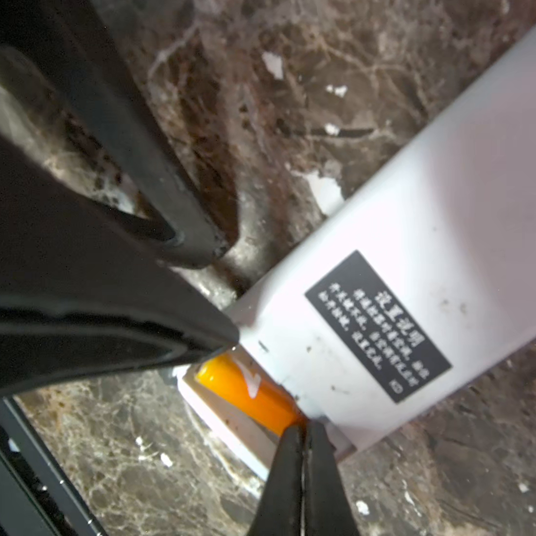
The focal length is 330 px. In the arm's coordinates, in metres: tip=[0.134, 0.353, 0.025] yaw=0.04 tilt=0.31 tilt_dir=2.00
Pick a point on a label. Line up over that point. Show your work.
Label: pixel (351, 298)
Where the gripper would land: (302, 409)
Offset right in the image ≈ 0.015 m
Offset up in the image ≈ 0.042 m
Image right, in the arm's axes = (cos(yaw), sin(yaw)) = (cos(0.04), sin(0.04)) = (0.999, 0.040)
Image up, in the arm's axes = (-sin(yaw), cos(yaw)) = (-0.040, 0.999)
Move = offset right × image right + offset up × image up = 0.015 × (0.999, 0.040) + 0.042 × (-0.040, 0.999) = (0.013, 0.043) m
Target = tip + move = (0.134, 0.353) + (0.013, 0.043) = (0.147, 0.396) m
Distance to move = √(0.013² + 0.043²) = 0.045 m
Lined up already (within 0.02 m)? 0.045 ≥ 0.02, so no
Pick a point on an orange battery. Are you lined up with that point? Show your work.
Orange battery: pixel (231, 379)
Where the gripper would land: (302, 409)
Offset right in the image ≈ -0.017 m
Offset up in the image ≈ 0.020 m
Image right, in the arm's axes = (cos(yaw), sin(yaw)) = (cos(0.04), sin(0.04)) = (0.999, 0.040)
Image up, in the arm's axes = (-sin(yaw), cos(yaw)) = (-0.040, 0.999)
Move = offset right × image right + offset up × image up = -0.017 × (0.999, 0.040) + 0.020 × (-0.040, 0.999) = (-0.018, 0.019) m
Target = tip + move = (0.134, 0.353) + (-0.018, 0.019) = (0.116, 0.372) m
Distance to move = √((-0.018)² + 0.019²) = 0.026 m
Lined up (within 0.02 m)? 0.026 ≥ 0.02, so no
